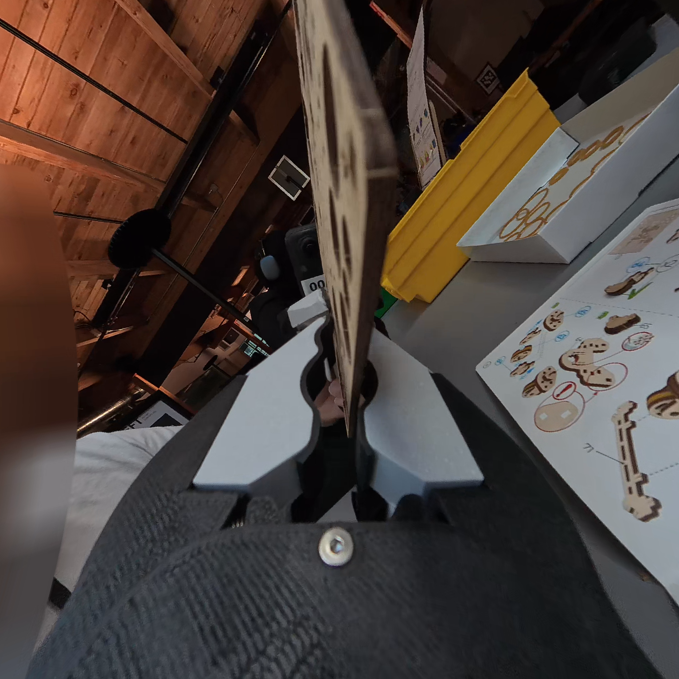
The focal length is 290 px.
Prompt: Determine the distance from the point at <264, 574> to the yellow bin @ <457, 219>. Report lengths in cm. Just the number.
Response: 43.2

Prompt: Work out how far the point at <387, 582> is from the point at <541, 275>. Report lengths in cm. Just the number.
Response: 25.8

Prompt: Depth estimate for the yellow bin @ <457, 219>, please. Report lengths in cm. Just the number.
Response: 39.1

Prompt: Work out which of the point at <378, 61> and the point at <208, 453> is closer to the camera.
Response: point at <208, 453>

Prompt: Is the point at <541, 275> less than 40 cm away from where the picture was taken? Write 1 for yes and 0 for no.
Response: 1

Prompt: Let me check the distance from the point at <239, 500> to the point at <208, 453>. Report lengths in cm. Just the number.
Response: 1.5

